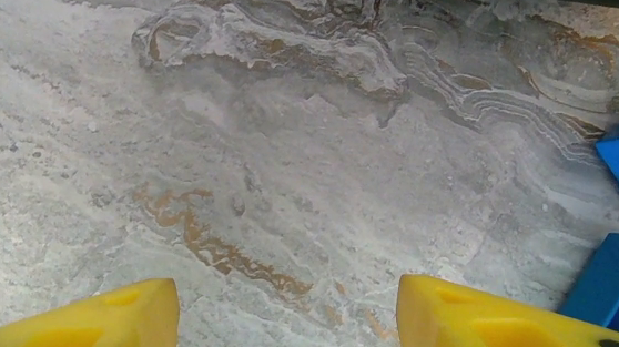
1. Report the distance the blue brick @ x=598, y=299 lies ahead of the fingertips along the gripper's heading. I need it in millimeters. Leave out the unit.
44
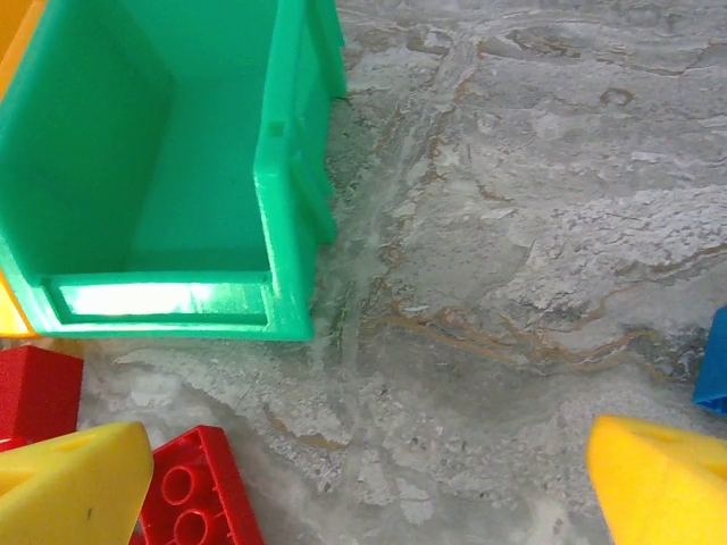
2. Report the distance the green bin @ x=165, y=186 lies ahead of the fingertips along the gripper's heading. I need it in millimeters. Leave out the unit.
170
